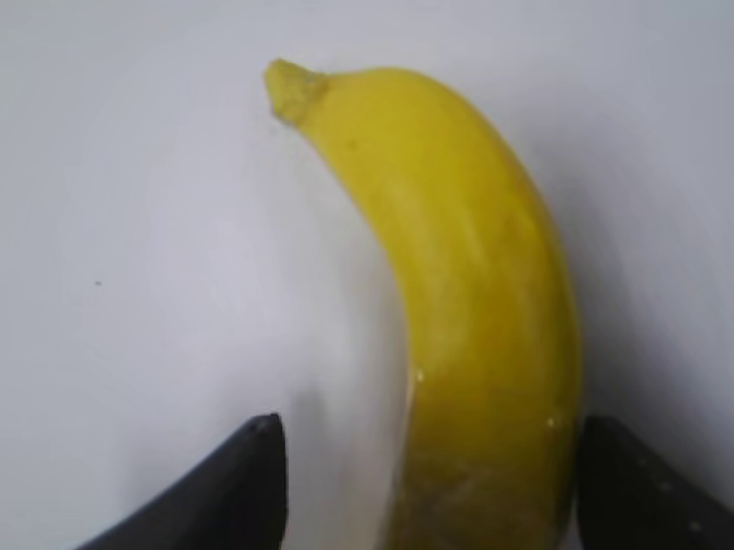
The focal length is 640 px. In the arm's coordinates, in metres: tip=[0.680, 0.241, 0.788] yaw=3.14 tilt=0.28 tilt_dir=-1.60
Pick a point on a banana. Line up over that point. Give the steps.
Banana: pixel (474, 376)
Spot straight below the gripper: (432, 466)
Gap right in the picture ≈ 0.006 m
Gap up in the picture ≈ 0.020 m
Picture right, in the arm's axes = (cos(yaw), sin(yaw)) = (cos(3.14), sin(3.14)) = (-1.000, 0.002)
Picture up, in the arm's axes = (-sin(yaw), cos(yaw)) = (-0.002, -1.000)
Move = gap right × picture right + gap up × picture up = 0.006 × (-1.000, 0.002) + 0.020 × (-0.002, -1.000) = (-0.006, -0.020) m
New position = tip + move = (0.680, 0.241) + (-0.006, -0.020) = (0.674, 0.221) m
Distance to move = √((-0.006)² + (-0.020)²) = 0.021 m
Lined up already (within 0.02 m)? 0.021 ≥ 0.02, so no
